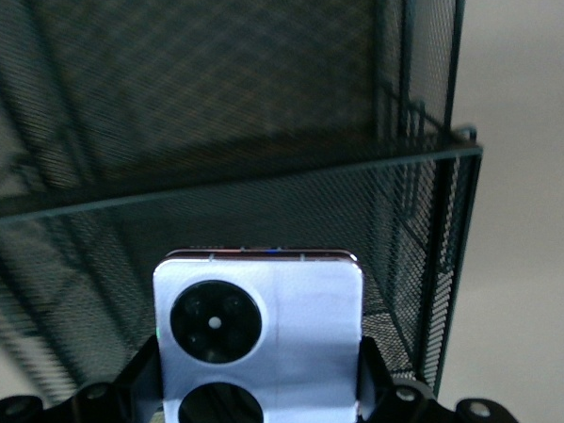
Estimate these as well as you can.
<question>Give the 3D distance separating the lavender phone at (296, 319) and point (546, 14). Report lengths in centimeters. Number only.</question>
<answer>32</answer>
<question>Which is the far one, the lavender phone at (296, 319) or point (547, 46)?</question>
<answer>point (547, 46)</answer>
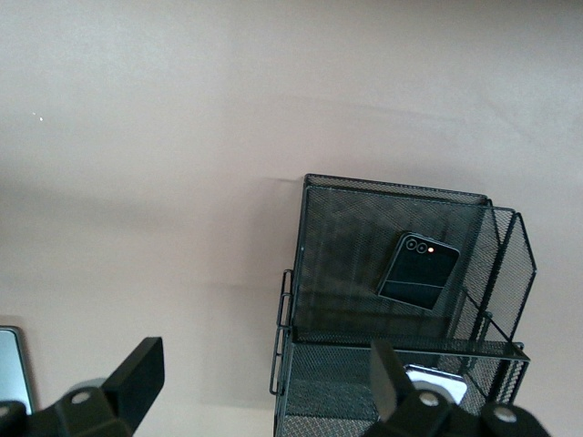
<question>Give the 3D distance separating the basket at (364, 228) and the small squarish black phone at (416, 272). Report lengths in centimeters. Number only.</question>
<answer>9</answer>
<question>Which is the far one, point (275, 27) or point (176, 357)?</question>
<answer>point (176, 357)</answer>
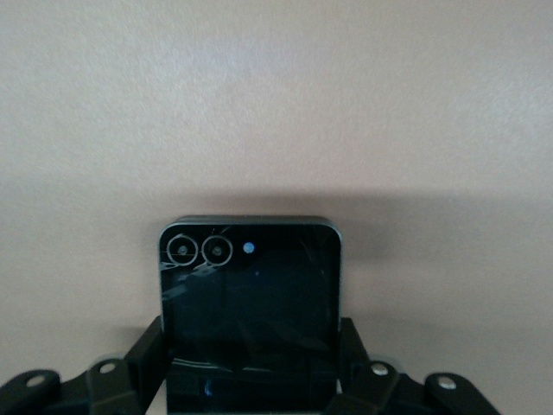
<question>Give the 3D distance separating point (245, 252) and point (95, 130). Report lengths in centimeters. Number only.</question>
<answer>8</answer>
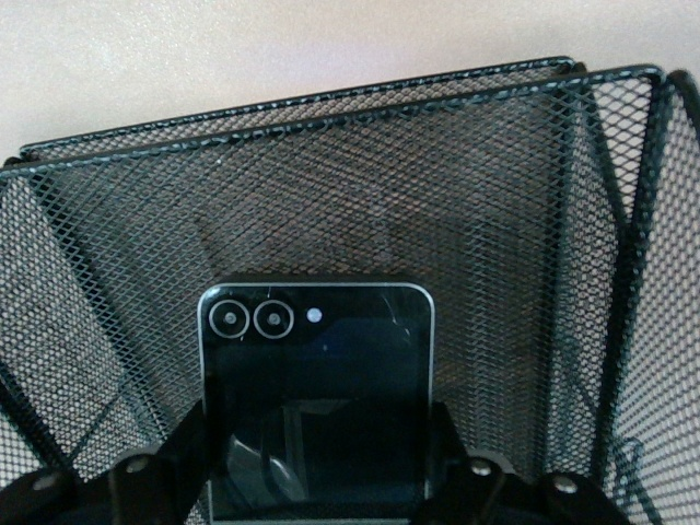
<question>Give the 3D distance separating the small squarish black phone at (317, 361) and point (411, 369). Report lengths in centimeters. Number only.</question>
<answer>3</answer>
